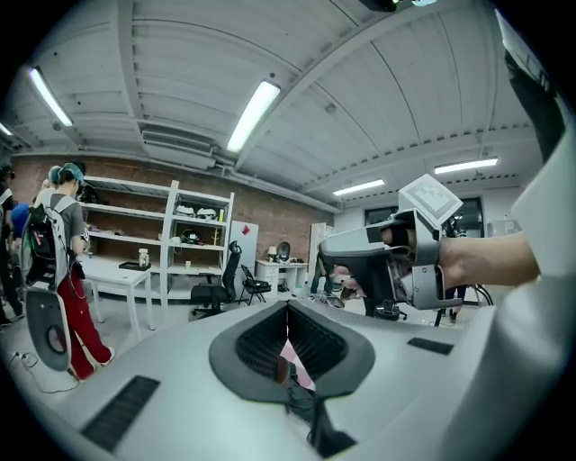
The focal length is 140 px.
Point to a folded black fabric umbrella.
There isn't a folded black fabric umbrella in this view.
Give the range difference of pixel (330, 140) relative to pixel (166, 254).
The gap is 0.29 m.
